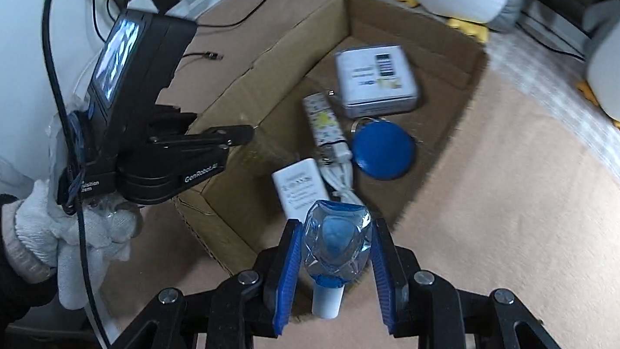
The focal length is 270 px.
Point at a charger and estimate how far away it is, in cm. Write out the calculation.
Location: (298, 191)
Edges: (279, 200), (323, 183)
Apparent size = √((323 − 279)² + (200 − 183)²) = 47 px
True size ≈ 3.7 cm
Depth = focal length × true size / apparent size = 270 × 3.7 / 47 = 21.3 cm
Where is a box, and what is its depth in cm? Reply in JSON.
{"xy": [398, 26], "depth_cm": 24.9}
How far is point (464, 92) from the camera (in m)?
0.247
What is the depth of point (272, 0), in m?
0.368
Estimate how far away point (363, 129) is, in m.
0.229
